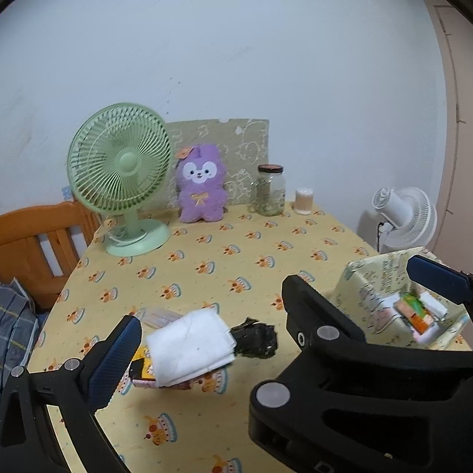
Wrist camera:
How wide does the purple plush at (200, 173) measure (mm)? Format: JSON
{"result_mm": 125}
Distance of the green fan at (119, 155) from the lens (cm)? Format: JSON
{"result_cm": 32.9}
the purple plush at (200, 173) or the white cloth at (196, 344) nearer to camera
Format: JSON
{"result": "white cloth"}
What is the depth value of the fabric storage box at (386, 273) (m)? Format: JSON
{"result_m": 0.275}
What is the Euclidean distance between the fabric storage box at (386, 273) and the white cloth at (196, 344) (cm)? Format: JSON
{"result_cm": 28.1}
